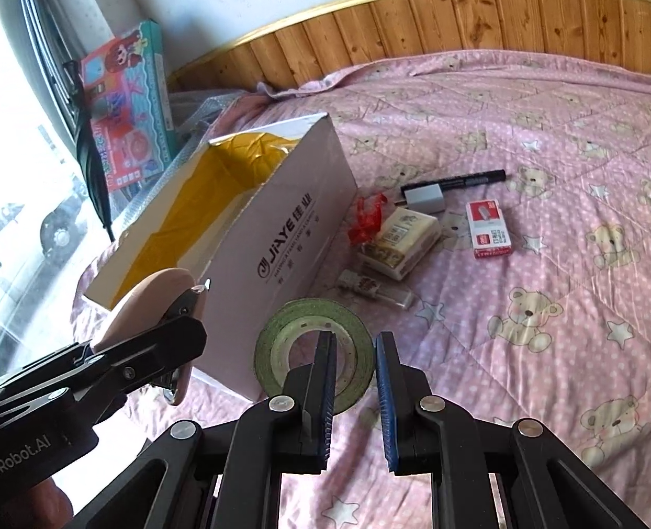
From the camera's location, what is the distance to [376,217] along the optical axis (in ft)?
1.14

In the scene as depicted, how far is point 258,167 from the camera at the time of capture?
0.47 meters

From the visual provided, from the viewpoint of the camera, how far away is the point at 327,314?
5.02 inches

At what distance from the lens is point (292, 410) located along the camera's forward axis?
77 millimetres

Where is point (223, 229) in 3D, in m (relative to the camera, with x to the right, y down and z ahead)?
(-0.164, -0.055, 0.497)

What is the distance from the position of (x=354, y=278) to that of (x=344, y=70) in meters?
0.61

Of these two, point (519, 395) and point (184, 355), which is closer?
point (184, 355)

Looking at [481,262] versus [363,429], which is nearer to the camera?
[363,429]

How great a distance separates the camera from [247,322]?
0.879ft

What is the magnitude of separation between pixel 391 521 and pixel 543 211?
13.04 inches

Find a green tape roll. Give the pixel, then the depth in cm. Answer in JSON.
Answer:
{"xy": [314, 323], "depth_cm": 12.7}

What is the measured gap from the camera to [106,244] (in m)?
0.70

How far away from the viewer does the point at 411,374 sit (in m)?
0.09

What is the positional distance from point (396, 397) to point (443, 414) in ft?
0.05

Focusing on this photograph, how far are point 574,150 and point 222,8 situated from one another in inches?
35.92

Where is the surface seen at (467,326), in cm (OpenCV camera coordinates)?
(12.0, 5.4, 25.3)

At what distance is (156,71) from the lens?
707 mm

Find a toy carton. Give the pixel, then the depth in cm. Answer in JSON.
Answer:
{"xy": [130, 104], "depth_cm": 73.3}

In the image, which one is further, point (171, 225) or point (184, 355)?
point (171, 225)
